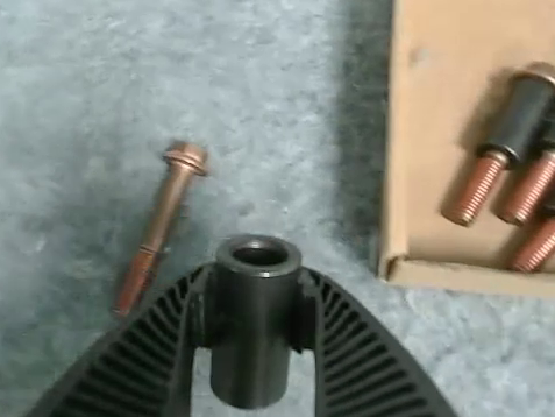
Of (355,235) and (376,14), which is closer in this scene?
(355,235)

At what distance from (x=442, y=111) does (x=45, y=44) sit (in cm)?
19.5

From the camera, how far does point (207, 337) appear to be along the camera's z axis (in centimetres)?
11.3

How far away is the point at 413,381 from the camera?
8.8 cm

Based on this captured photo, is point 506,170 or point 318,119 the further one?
point 318,119

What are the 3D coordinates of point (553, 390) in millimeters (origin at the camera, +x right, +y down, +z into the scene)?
(96, 63, 185)

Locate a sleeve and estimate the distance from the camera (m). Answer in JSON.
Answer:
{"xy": [251, 340], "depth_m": 0.112}

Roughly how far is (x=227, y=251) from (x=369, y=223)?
0.11 meters

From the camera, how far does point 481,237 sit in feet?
0.67

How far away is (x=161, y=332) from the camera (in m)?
0.10

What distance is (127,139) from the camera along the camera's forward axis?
238mm

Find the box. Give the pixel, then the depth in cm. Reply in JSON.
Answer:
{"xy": [454, 29], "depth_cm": 23.9}

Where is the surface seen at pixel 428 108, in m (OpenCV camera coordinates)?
(0.066, -0.043, 0.227)

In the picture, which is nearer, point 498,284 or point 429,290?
point 498,284

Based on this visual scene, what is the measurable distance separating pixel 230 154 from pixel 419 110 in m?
0.09

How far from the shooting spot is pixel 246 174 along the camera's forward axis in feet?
0.74

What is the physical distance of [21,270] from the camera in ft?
0.72

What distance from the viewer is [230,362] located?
11.7cm

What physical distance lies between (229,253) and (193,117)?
0.449 feet
